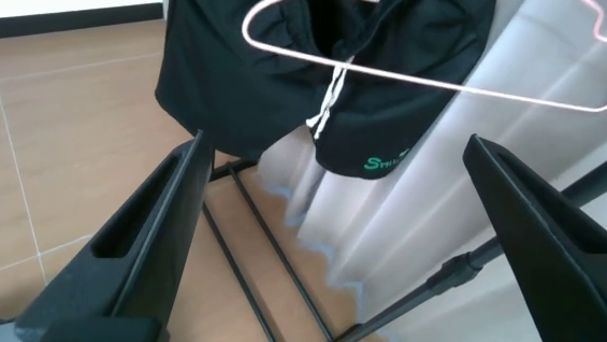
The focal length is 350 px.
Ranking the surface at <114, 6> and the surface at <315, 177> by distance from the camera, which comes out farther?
Between the surface at <114, 6> and the surface at <315, 177>, the greater distance from the camera belongs to the surface at <114, 6>.

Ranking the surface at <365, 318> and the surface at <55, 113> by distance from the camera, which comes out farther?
Between the surface at <365, 318> and the surface at <55, 113>, the greater distance from the camera belongs to the surface at <55, 113>.

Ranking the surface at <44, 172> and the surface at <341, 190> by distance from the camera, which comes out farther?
Between the surface at <44, 172> and the surface at <341, 190>, the greater distance from the camera belongs to the surface at <44, 172>.

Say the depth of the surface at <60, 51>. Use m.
From where the picture was taken, the surface at <60, 51> is about 1.52 metres away.

